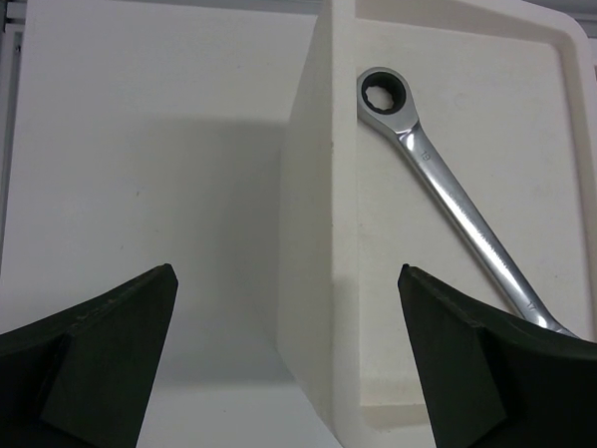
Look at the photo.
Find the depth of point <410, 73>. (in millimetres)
Approximately 254 millimetres.
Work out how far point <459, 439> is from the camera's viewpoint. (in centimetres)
Roughly 9 centimetres from the viewpoint.
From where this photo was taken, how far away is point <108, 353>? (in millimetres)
Point <108, 353> sits about 100 millimetres away.
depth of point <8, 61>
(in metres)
Close to 0.49 metres.
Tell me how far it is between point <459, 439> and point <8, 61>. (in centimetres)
About 61 centimetres apart.
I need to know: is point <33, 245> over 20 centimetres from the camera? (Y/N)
Y
